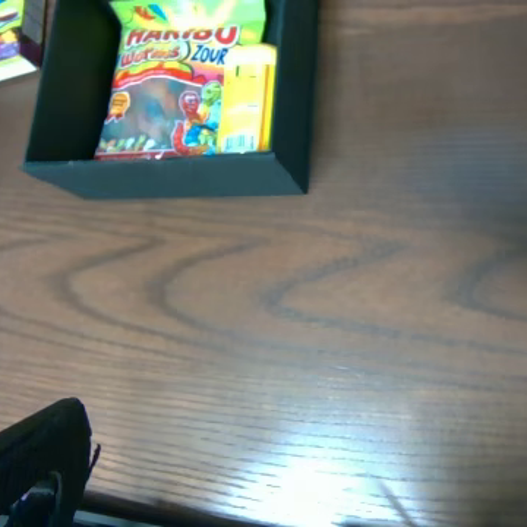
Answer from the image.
Should someone who says the packet @ 182,34 appears right of the gripper in the wrist camera view be corrected?
(A) no
(B) yes
-> B
A stop to keep the packet @ 182,34 from being shoved away by the gripper should go on which side of the packet @ 182,34, right or left, in the camera's view?
(A) right
(B) left
-> B
